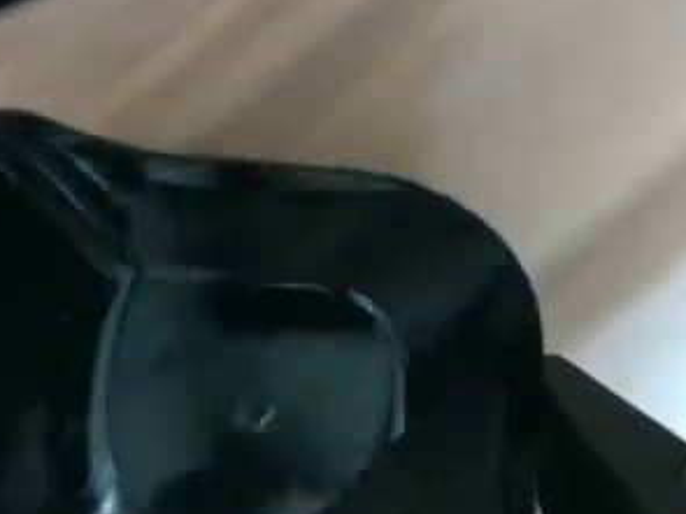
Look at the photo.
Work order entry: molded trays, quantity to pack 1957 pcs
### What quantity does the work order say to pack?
1957 pcs

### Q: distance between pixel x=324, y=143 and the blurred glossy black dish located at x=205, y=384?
0.037 m

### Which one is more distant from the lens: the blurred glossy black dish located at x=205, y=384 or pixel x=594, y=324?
pixel x=594, y=324

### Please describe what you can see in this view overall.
A glossy black molded item with a rounded corner and a recessed area fills the lower part of the view. Behind it is a pale tan surface with soft shadow streaks, and the whole picture is rather blurry.

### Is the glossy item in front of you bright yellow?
No, it's black.

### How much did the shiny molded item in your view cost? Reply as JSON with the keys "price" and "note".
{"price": null, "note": "The price can't be told from the photo."}

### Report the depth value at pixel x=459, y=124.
0.110 m

